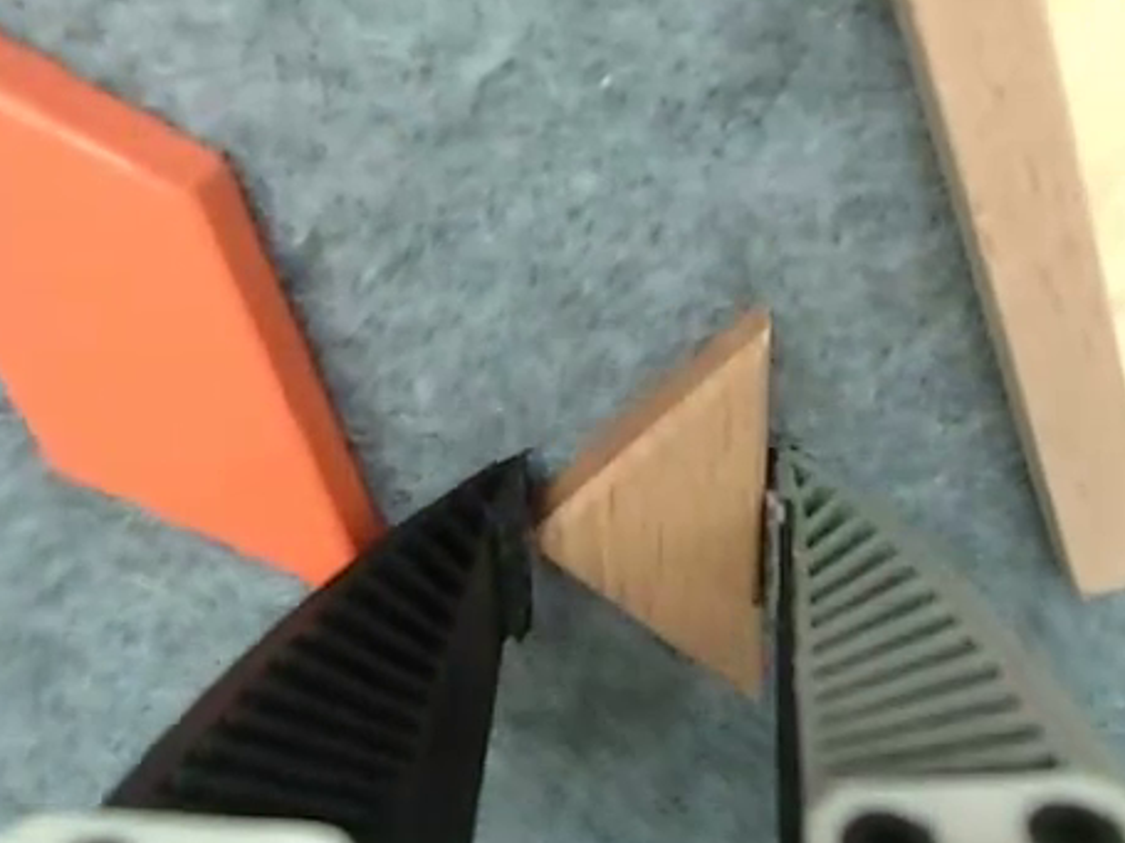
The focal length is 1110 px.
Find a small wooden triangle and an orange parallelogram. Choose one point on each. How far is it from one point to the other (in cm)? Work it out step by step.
Small wooden triangle: at (678, 500), depth ≈ 11.0 cm
Orange parallelogram: at (97, 265), depth ≈ 9.4 cm
Difference in the image plane ≈ 5.4 cm
Depth difference = 11.0 - 9.4 = 1.6 cm
Distance = sqrt(difference in the image plane^2 + depth difference^2) = sqrt(5.4^2 + 1.6^2) = 5.6 cm
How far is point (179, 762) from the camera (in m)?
0.082
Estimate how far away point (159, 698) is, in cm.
13.8
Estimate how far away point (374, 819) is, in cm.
8.1
